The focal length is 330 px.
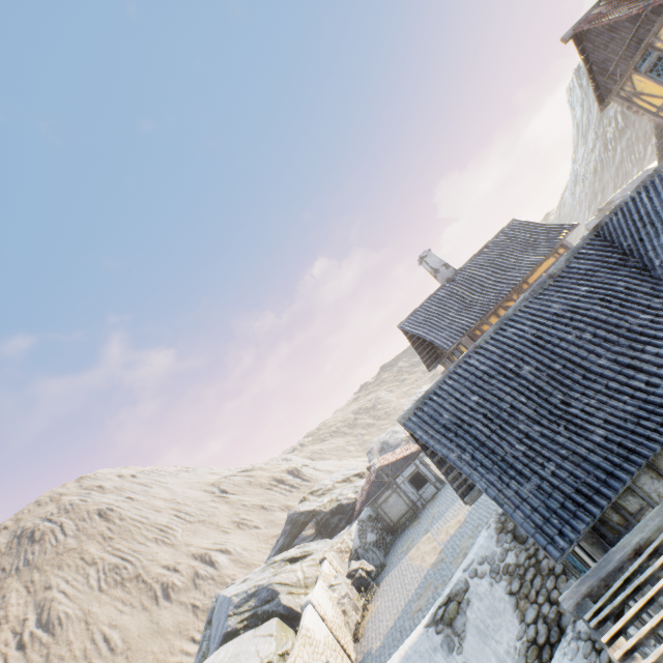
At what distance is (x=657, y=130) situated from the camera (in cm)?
2333

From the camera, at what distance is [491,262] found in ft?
62.8

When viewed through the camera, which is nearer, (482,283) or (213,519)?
(482,283)

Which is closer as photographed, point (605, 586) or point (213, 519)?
point (605, 586)

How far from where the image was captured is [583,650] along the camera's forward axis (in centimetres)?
670

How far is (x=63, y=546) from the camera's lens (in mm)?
57656

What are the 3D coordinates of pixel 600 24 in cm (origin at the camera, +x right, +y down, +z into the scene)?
(1100, -1257, 1357)

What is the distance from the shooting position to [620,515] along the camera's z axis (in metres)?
5.53

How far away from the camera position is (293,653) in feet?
41.6

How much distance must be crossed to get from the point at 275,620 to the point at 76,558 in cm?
5581

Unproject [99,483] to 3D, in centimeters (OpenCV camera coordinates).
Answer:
(-5435, 3562, 7781)

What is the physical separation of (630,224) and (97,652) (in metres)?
61.0

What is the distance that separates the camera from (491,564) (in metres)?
7.99

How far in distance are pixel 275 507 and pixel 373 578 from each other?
43.7 meters

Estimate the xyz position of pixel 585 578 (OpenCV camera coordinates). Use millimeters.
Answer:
(3728, 3622, 4859)

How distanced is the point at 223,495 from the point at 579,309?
74643 millimetres

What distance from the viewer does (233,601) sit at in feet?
72.9

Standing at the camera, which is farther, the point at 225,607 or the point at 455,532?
the point at 225,607

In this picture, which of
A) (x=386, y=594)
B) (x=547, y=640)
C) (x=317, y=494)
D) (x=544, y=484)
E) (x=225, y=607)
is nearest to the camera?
(x=544, y=484)

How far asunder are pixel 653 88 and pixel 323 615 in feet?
91.9

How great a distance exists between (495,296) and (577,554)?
12885 millimetres

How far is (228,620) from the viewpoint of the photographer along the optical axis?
69.3 feet

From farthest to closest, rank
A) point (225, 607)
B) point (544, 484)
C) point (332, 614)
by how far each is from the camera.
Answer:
point (225, 607), point (332, 614), point (544, 484)
